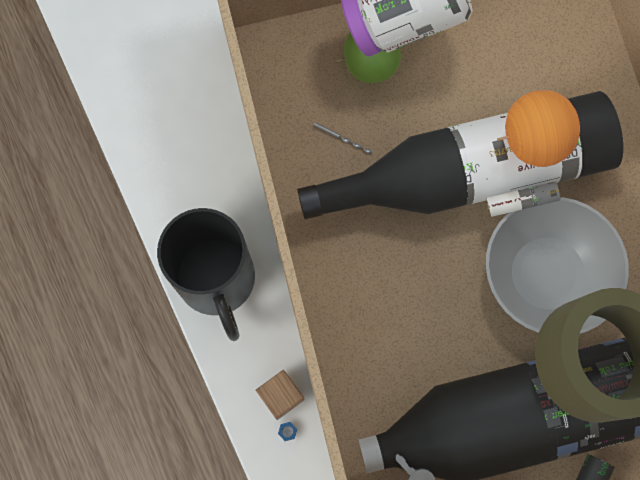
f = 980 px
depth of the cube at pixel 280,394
88.9 centimetres
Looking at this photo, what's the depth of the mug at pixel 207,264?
94.7 centimetres
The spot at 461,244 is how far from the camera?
95.1 centimetres
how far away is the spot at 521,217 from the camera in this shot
92.8 centimetres
